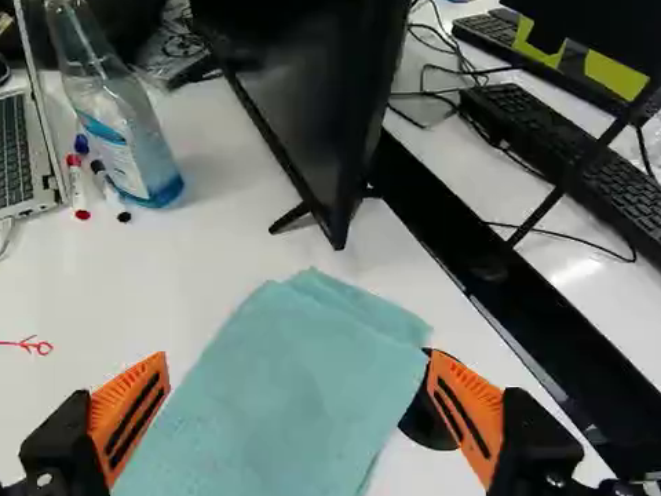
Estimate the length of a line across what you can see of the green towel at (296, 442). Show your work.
Actual size ≈ 17.9 cm
Edges: (186, 375), (367, 485)
Size in the image = √((367 - 186)² + (485 - 375)²) = 212 px
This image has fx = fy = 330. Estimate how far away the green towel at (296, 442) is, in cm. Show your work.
Distance from the camera = focal length × actual size / size in the image = 330 × 17.9 / 212 = 27.9 cm
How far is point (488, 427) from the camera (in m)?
0.123
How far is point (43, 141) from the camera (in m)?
0.474
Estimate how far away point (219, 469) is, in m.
0.259
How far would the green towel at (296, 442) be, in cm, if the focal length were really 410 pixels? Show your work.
Distance from the camera = focal length × actual size / size in the image = 410 × 17.9 / 212 = 34.6 cm
